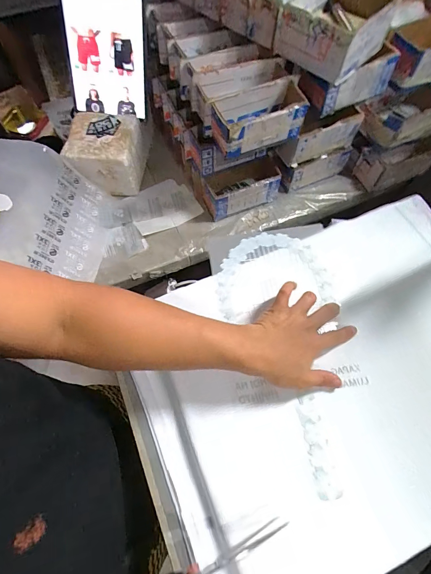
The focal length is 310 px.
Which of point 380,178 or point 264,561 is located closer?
point 264,561

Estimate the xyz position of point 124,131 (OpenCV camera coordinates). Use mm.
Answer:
(-191, -327, 657)

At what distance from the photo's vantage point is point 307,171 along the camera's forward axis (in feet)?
2.263

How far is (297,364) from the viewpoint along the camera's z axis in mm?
365

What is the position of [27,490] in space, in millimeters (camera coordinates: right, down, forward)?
(-136, 147, 225)

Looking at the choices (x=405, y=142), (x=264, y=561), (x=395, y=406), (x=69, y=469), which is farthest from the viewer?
(x=405, y=142)

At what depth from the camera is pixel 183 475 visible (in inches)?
15.23

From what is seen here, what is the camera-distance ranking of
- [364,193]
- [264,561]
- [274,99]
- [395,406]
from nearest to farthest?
[264,561]
[395,406]
[274,99]
[364,193]

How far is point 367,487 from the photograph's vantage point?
36.6cm

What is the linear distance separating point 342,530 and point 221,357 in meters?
0.238

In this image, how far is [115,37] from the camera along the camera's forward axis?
621mm

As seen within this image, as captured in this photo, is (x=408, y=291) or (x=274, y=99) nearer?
(x=408, y=291)

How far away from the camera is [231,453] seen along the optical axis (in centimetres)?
38.5

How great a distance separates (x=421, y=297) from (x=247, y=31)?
1.783 ft

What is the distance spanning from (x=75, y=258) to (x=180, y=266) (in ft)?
0.671

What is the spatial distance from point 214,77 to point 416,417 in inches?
24.00

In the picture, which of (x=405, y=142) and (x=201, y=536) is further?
(x=405, y=142)

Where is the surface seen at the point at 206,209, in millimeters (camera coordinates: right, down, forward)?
(-21, -173, 696)

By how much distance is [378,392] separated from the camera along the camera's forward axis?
1.356 ft

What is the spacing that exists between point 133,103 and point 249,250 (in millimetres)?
462

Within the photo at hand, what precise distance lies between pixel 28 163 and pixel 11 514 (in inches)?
22.13

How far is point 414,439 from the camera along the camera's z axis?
0.391m

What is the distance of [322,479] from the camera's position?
367 millimetres
